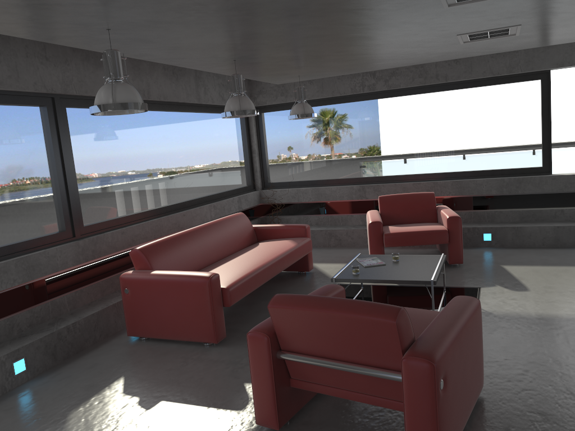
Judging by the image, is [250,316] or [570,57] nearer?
[250,316]

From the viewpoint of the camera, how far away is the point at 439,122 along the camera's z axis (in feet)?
25.6

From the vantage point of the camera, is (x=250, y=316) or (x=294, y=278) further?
(x=294, y=278)

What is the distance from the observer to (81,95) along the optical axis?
17.2ft

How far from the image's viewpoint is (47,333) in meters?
4.40

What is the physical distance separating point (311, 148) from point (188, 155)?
2.38 meters

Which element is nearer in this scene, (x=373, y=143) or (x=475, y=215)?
(x=475, y=215)

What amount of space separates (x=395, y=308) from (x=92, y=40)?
9.48 feet

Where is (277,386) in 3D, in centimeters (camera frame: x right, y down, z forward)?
(-6, 104, 302)

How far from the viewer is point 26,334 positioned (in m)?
4.41

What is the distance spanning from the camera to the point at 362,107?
8.23 meters

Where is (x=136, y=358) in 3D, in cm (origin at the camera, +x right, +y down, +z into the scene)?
(-135, 127, 443)

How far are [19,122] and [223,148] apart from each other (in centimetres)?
377

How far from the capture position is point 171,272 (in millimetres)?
4628

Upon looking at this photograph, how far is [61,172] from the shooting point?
5053 mm

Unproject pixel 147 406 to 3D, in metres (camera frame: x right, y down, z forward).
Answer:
(-1.00, 1.36, 3.56)

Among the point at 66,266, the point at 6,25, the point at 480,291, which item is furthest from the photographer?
the point at 480,291

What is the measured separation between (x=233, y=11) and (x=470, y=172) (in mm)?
5531

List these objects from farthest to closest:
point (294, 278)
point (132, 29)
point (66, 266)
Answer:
point (294, 278) > point (66, 266) > point (132, 29)

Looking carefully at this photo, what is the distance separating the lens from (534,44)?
5759 mm

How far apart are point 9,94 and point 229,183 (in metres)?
4.15

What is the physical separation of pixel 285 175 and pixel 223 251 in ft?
10.6

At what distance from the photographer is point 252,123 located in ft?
29.0
